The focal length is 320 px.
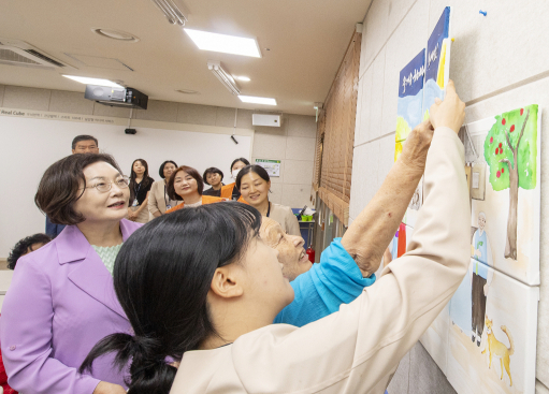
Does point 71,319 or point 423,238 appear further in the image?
point 71,319

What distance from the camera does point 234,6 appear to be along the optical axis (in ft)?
7.88

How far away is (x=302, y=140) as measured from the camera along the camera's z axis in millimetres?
6534

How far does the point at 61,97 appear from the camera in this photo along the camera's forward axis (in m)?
6.33

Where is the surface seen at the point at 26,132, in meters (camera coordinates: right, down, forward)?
(-4.55, -1.20, 6.26)

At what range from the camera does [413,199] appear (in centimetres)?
107

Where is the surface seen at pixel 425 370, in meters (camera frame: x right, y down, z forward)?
(0.49, 0.56, 0.98)

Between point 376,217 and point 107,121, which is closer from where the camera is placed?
point 376,217

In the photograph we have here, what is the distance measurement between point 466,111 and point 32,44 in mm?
4452

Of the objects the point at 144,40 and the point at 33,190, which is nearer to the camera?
the point at 144,40

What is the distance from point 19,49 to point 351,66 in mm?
3753

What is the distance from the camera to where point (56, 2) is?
2624mm

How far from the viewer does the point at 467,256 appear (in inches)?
22.8

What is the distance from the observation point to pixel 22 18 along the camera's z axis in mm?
2980

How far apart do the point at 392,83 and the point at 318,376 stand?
4.27 feet

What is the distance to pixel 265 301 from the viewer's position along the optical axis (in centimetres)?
76

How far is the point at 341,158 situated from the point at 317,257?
248 cm

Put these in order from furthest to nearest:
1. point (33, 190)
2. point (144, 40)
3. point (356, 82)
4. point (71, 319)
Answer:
point (33, 190) > point (144, 40) > point (356, 82) > point (71, 319)

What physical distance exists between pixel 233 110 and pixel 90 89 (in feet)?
7.93

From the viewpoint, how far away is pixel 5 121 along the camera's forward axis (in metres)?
6.22

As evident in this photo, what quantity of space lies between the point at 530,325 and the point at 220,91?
519 centimetres

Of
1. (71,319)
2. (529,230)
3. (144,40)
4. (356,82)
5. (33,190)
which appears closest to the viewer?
(529,230)

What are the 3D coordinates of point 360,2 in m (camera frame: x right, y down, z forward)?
(0.61, -1.36, 2.14)
